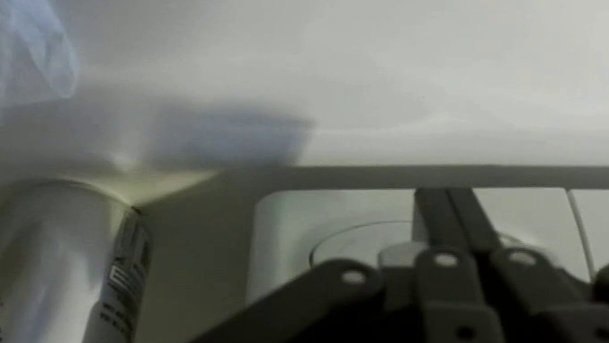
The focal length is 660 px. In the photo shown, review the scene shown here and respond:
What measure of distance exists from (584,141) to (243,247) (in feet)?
0.435

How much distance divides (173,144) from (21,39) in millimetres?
63

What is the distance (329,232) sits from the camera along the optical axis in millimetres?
199

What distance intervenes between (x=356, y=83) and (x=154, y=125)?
68mm

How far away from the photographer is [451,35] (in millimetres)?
189

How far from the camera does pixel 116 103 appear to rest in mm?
209

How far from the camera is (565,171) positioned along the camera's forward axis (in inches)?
9.09

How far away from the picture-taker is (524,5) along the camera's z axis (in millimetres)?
182

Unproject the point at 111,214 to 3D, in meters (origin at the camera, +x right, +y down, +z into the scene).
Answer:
(-0.066, 0.015, 0.227)

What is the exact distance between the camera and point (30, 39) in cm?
17.6

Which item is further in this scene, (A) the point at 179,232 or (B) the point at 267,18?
(A) the point at 179,232

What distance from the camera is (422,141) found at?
0.727ft

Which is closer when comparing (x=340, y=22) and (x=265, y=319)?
(x=265, y=319)

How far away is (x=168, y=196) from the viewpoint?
242 mm

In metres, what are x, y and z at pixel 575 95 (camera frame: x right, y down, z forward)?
(0.085, -0.024, 0.206)

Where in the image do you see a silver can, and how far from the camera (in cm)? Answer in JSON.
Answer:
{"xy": [18, 341], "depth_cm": 18.6}

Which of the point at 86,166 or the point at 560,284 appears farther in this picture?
the point at 86,166
